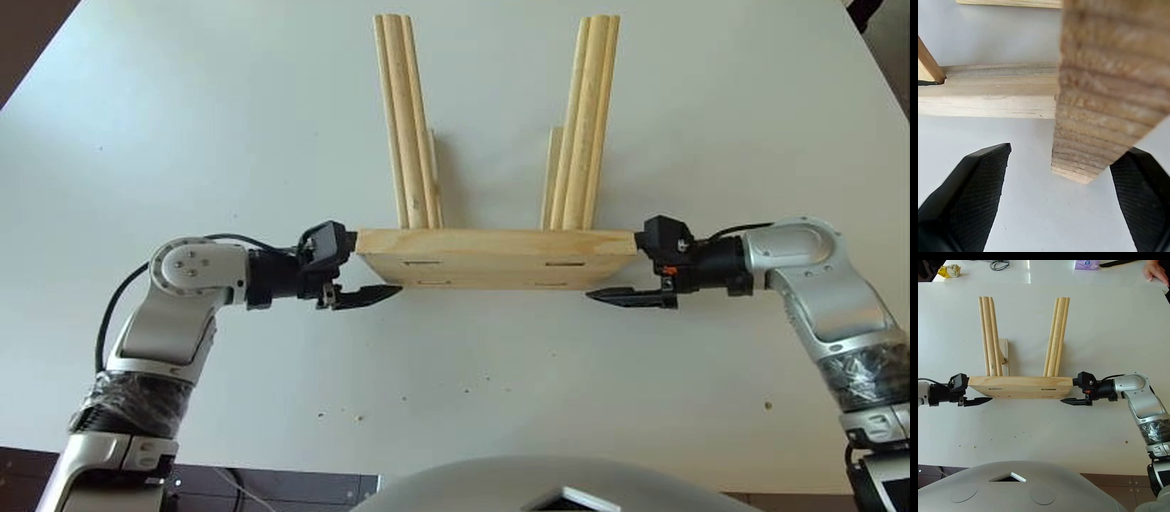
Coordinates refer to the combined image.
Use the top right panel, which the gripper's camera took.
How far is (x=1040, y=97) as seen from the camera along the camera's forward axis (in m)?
0.096

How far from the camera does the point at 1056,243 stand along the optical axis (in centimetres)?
9.5

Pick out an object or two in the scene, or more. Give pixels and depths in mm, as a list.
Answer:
- crossbar (969, 95): 109 mm

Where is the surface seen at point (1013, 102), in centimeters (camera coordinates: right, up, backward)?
(-1.9, 1.4, -10.2)

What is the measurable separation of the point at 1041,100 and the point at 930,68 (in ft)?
0.265

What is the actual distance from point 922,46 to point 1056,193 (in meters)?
0.130

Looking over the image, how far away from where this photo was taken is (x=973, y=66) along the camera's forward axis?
0.419 feet

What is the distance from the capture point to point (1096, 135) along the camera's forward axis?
0.201 ft

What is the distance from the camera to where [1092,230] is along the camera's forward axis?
0.314 feet

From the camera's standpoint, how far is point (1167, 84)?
0.040 meters

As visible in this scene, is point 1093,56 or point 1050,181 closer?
point 1093,56

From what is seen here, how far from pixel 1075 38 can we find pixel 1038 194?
9.8cm

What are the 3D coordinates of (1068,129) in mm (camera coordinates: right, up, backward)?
(10, -1, -62)

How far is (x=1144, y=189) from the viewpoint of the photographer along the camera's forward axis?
57 millimetres

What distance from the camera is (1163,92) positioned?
42 millimetres

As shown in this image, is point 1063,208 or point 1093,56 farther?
point 1063,208

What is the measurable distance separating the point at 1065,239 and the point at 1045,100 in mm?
88

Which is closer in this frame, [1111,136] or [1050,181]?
[1111,136]
